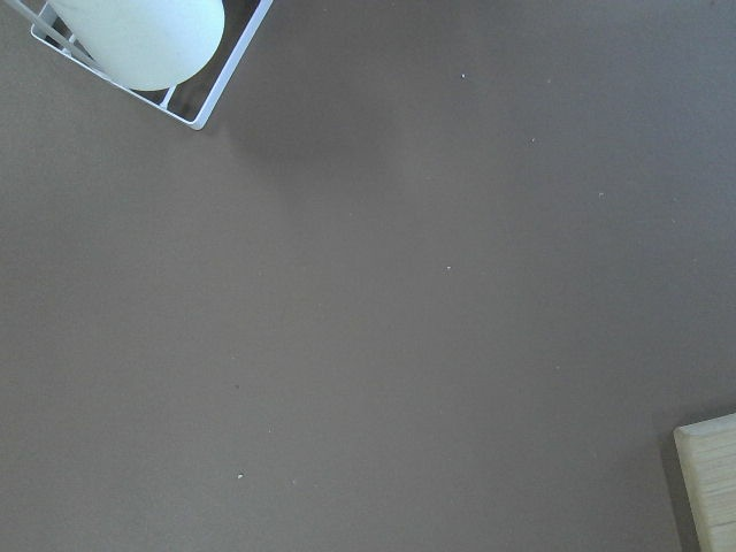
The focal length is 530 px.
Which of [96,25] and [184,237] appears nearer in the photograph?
[96,25]

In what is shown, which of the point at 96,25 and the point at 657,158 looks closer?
the point at 96,25

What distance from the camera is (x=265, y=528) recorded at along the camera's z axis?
0.371 m

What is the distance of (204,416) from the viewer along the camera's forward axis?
37.3 cm

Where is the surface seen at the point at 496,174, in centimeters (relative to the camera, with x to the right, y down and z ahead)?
(8.9, -7.3, 37.3)

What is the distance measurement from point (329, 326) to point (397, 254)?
6.9cm

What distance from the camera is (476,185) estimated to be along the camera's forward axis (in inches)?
14.69

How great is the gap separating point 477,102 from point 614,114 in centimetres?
9.6

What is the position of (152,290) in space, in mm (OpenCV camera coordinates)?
(-151, 8, 374)

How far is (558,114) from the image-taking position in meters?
0.373

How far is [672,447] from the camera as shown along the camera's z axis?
0.369 metres

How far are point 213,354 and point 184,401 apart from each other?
1.51 inches

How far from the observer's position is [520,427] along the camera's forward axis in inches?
14.58

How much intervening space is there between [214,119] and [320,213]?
100 millimetres

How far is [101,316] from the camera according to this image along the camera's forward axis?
374mm

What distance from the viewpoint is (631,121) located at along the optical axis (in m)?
0.373

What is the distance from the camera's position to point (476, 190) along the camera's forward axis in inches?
14.69

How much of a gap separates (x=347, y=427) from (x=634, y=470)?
20.0 cm

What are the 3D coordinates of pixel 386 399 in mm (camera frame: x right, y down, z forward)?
(13, 84, 371)

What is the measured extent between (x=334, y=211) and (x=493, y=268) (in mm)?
118
